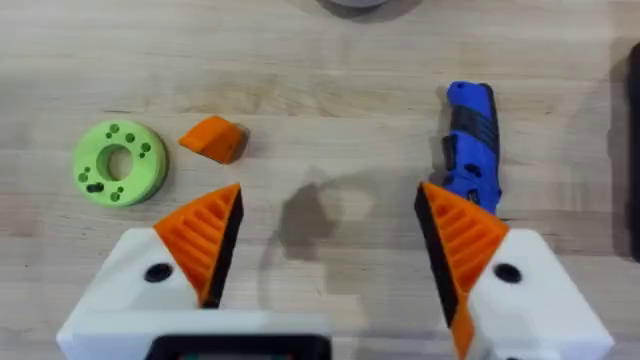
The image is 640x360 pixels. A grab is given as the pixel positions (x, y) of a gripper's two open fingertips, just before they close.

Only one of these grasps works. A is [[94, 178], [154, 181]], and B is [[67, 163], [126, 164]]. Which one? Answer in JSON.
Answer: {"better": "B", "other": "too_narrow"}

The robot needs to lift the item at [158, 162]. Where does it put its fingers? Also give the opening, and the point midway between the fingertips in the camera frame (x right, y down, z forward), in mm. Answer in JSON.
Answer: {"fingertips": [[111, 215], [123, 168]], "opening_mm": 50, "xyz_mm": [-214, 18, 378]}

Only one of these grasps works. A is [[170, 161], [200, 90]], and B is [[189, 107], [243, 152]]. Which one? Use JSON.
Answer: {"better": "B", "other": "slips"}

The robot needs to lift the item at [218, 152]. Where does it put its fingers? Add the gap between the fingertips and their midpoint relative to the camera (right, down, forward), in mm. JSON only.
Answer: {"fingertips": [[192, 173], [229, 104]], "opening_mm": 70, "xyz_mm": [-103, -32, 330]}

